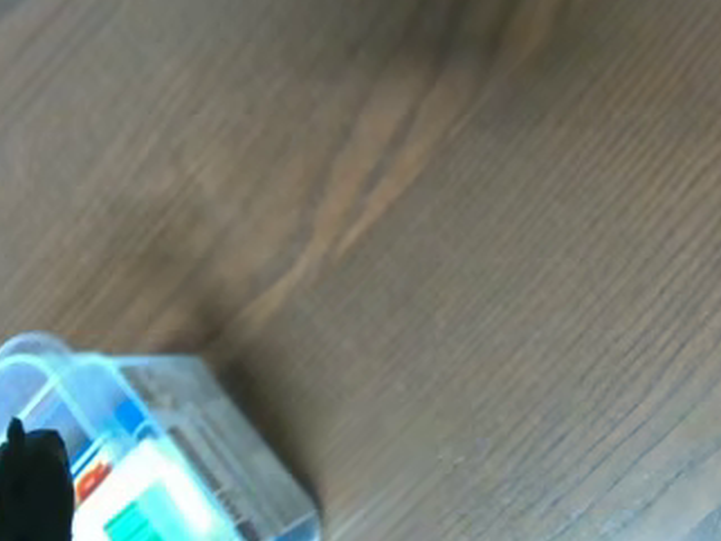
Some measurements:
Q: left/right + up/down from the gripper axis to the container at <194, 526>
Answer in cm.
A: left by 8.9 cm; down by 14.4 cm
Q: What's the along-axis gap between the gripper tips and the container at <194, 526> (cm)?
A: 12.9 cm
